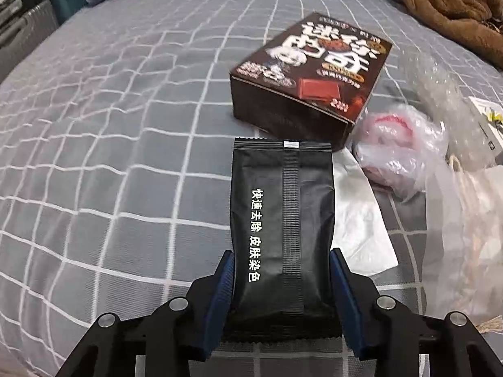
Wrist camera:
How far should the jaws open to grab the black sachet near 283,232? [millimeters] 51mm
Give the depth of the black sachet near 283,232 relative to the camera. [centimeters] 12.6cm
